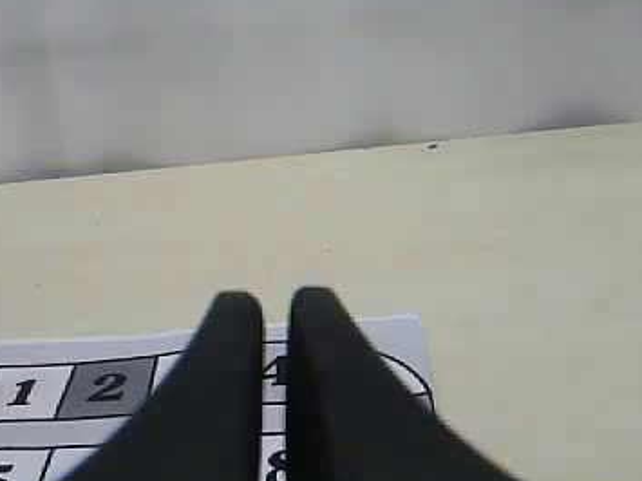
Question: What is the distance between the camera and the spot at (174, 348)? Use inches.
Answer: ~20.2 inches

Question: Is the spot at (357, 116) out past 70 inches from the camera?
Answer: nope

Question: Distance of the spot at (304, 358) from the lens? Use inches.
Answer: ~3.9 inches

Question: What's the distance between the spot at (304, 358) and the spot at (174, 348)? Use inches.
Answer: ~16.8 inches

Question: The spot at (557, 443) is less than 12 inches from camera, true?
Answer: nope

Question: Compare the spot at (266, 181) with the spot at (174, 416): which one is closer to the camera?
Answer: the spot at (174, 416)

